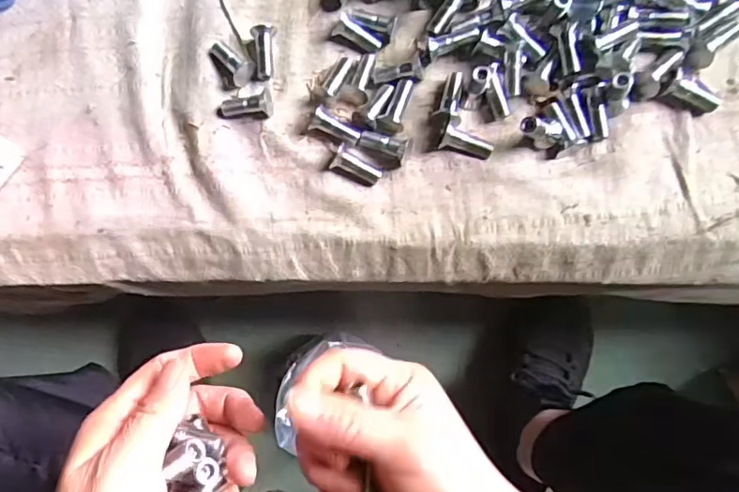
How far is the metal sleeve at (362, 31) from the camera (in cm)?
39.1
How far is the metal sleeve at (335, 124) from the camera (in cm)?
38.2
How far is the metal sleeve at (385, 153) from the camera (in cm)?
37.7
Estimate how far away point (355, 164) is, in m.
0.370
